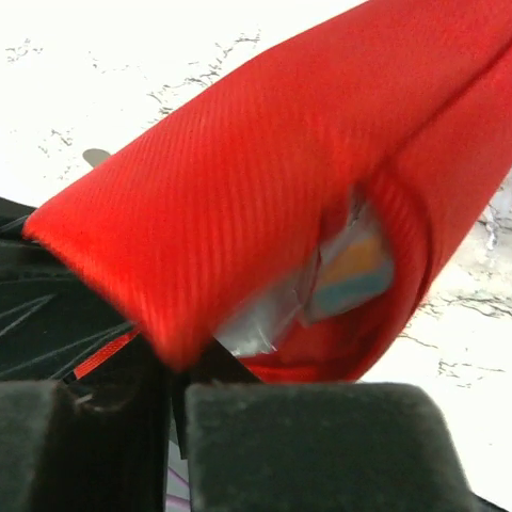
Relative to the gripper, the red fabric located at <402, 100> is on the right.
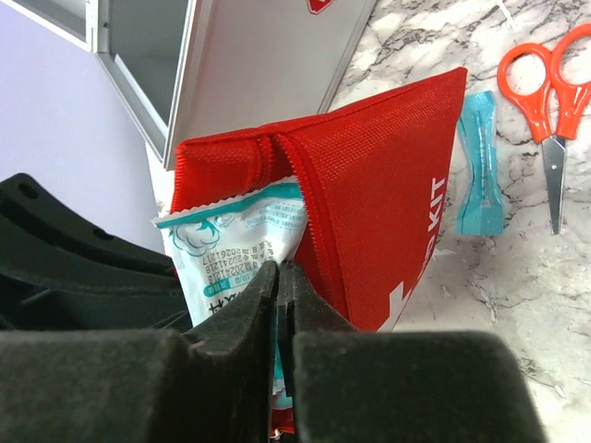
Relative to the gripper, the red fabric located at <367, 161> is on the right.
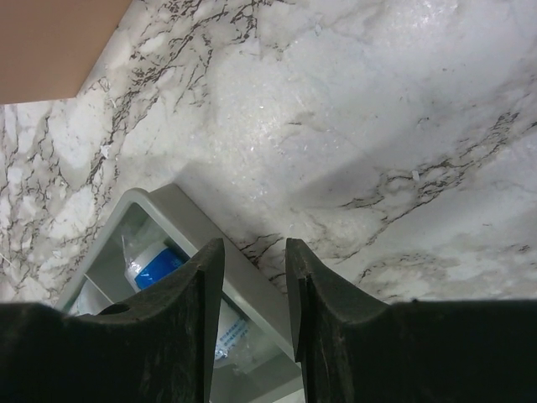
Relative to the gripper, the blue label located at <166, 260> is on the left.
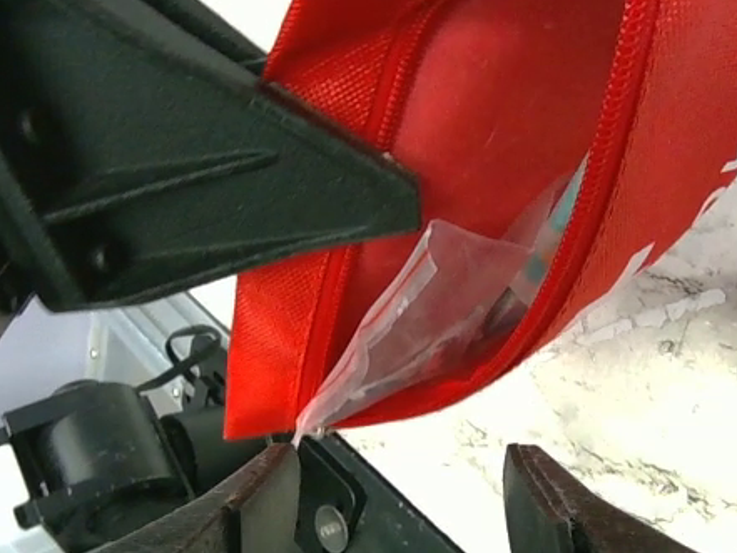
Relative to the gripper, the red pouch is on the right.
